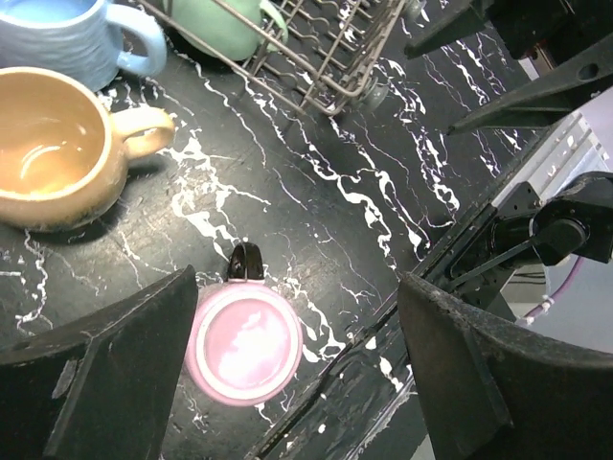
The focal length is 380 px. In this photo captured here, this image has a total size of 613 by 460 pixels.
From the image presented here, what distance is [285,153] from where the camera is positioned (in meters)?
0.383

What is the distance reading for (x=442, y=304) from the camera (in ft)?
0.348

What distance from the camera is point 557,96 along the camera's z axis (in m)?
0.232

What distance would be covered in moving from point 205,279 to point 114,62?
0.646 ft

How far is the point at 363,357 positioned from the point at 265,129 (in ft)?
0.824

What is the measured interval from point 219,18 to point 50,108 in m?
0.155

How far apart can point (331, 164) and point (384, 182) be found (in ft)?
0.222

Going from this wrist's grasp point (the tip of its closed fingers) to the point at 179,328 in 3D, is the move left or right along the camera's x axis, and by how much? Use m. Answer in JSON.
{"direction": "left", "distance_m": 0.040}

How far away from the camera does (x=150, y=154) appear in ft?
1.089

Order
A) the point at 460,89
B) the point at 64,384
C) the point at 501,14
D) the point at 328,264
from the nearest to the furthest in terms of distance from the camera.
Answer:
the point at 64,384 → the point at 501,14 → the point at 328,264 → the point at 460,89

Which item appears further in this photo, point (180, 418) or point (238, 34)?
point (238, 34)

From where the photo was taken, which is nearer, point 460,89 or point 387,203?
point 387,203

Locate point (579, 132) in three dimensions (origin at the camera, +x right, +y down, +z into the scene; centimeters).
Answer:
(44.4, -15.8, 58.7)

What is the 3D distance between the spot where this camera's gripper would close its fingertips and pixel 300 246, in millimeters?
223

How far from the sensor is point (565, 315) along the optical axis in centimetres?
50.4

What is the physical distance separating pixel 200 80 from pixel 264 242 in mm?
169

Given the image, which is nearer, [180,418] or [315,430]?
[180,418]

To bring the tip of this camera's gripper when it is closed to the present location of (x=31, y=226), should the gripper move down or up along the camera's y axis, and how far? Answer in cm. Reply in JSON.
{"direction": "up", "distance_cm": 2.3}

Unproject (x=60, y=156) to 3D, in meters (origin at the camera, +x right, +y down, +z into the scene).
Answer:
(-0.187, -0.059, 0.292)

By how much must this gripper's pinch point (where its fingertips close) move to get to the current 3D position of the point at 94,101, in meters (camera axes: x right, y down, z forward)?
(-0.129, -0.103, 0.088)

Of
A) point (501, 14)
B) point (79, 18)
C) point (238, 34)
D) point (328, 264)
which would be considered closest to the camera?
point (79, 18)

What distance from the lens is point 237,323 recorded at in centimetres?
25.3

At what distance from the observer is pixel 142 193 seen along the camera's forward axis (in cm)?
32.4

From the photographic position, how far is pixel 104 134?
241 mm

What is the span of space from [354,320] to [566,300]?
337mm

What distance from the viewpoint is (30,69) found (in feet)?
0.745

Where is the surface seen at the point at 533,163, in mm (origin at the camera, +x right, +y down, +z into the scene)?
(334, -99, 532)
